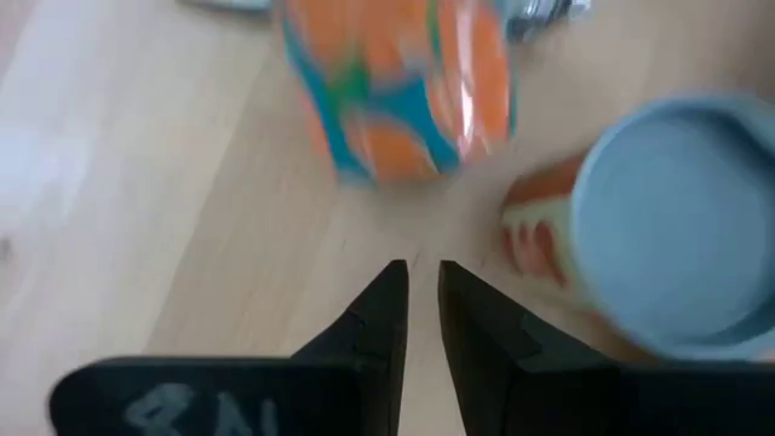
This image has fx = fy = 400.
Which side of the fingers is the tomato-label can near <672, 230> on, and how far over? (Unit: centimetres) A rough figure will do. 7 cm to the right
